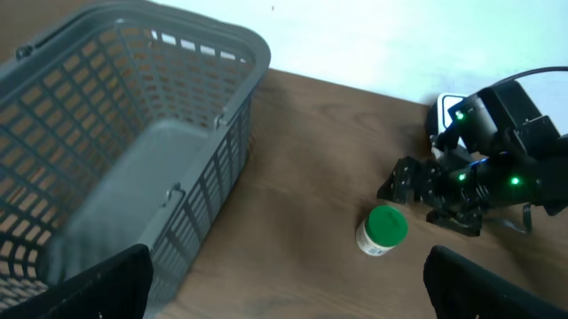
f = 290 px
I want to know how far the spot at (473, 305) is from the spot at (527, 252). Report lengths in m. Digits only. 0.647
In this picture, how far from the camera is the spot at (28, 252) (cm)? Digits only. 44.8
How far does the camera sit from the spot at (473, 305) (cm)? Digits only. 7.5
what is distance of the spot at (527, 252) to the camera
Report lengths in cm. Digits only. 54.9
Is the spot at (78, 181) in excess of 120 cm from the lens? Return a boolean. false
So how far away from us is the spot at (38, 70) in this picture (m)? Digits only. 0.379
